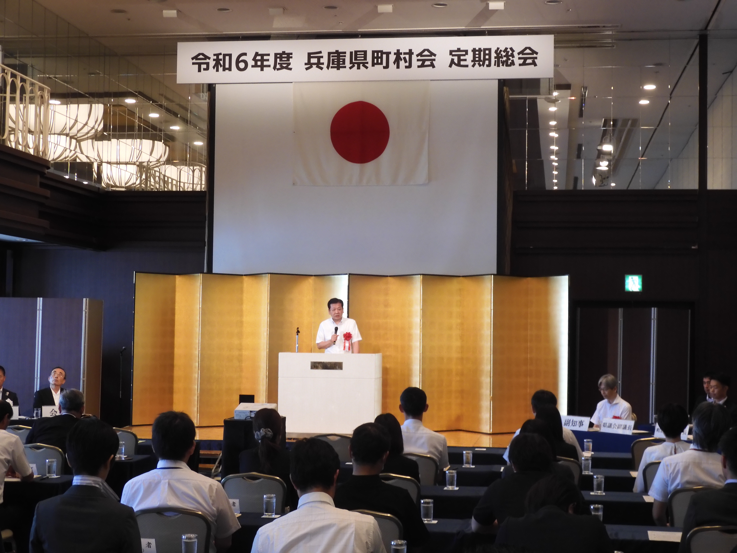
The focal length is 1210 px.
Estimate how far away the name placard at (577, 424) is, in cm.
1305.4
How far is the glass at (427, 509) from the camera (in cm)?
647.7
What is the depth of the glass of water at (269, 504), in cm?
650.8
